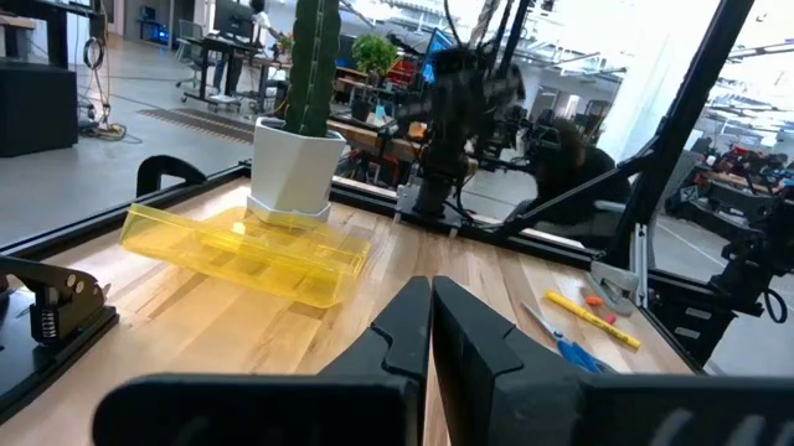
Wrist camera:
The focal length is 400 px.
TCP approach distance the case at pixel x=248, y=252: 11.5 inches.
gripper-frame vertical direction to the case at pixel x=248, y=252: Down.
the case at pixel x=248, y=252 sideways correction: 6.7 inches to the left.
